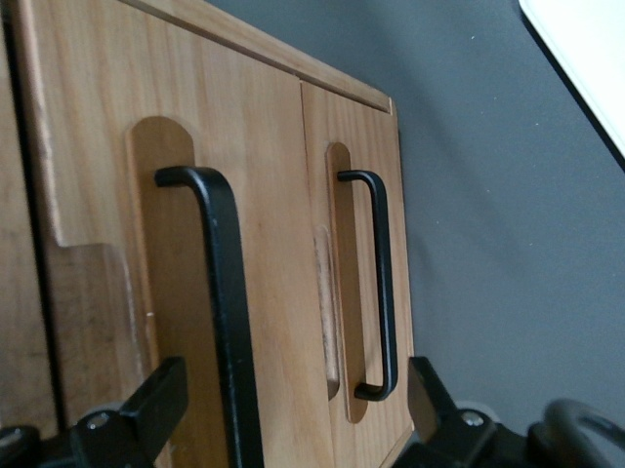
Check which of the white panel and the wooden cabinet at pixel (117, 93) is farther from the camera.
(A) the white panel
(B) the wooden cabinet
A
